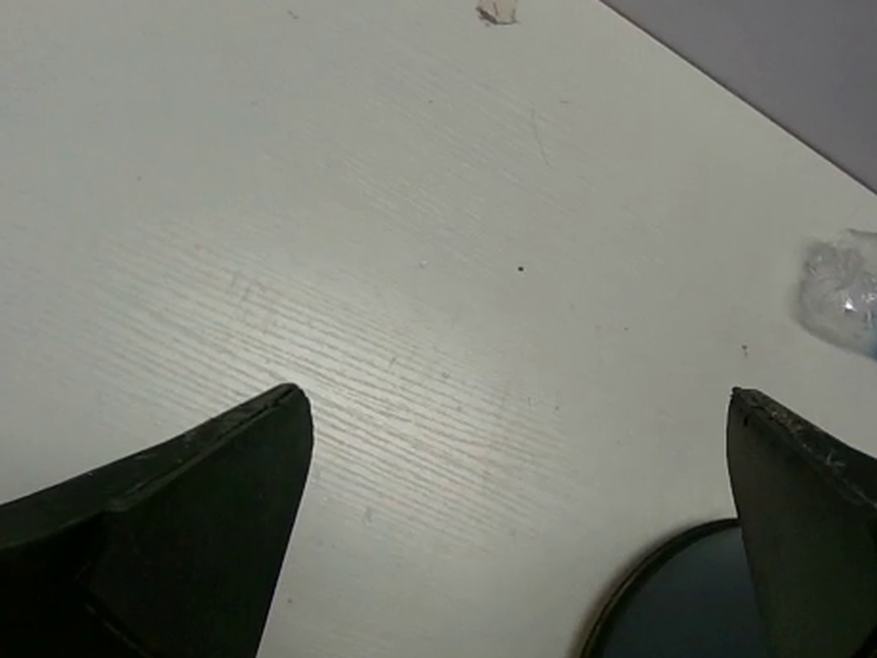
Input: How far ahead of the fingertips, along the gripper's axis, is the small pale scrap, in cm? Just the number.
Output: 35.3
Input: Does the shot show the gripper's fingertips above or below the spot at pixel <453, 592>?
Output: above
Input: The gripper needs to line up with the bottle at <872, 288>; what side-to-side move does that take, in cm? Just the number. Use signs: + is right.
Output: 23.6
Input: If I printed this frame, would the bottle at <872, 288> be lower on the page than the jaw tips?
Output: no
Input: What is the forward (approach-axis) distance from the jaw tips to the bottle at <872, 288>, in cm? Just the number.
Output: 27.0
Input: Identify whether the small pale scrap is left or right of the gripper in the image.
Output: left
